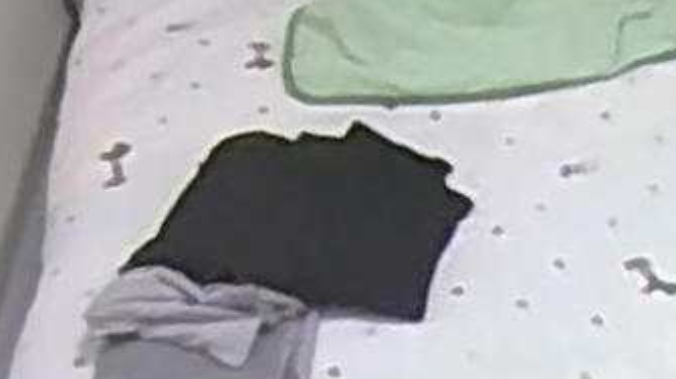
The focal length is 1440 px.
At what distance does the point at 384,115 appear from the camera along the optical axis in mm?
1905

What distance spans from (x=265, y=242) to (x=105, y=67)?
0.470 metres

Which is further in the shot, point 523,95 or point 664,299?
point 523,95

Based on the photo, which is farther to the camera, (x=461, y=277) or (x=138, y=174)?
(x=138, y=174)

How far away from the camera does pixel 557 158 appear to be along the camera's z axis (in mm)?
1794

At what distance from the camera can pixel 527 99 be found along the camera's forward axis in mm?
1914

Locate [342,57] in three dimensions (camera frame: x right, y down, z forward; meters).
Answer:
(0.006, -0.188, 2.050)

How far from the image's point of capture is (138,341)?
1552 mm

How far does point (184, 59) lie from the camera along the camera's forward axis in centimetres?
202.1

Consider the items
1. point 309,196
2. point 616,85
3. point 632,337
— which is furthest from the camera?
point 616,85

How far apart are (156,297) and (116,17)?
2.407 ft

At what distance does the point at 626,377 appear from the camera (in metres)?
1.498

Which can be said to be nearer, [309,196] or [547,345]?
[547,345]

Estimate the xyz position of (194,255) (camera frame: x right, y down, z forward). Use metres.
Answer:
(-0.164, 0.075, 1.674)

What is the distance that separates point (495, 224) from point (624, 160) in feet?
0.672

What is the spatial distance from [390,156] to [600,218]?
0.939 feet

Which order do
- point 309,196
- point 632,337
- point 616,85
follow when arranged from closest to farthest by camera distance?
point 632,337 < point 309,196 < point 616,85

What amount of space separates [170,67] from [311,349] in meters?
0.596

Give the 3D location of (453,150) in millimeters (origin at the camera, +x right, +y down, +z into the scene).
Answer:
(148, -50, 1848)

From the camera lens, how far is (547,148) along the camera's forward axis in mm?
1810

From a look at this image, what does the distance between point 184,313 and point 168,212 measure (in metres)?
0.236

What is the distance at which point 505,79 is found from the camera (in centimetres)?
206.5

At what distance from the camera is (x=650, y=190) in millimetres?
1744
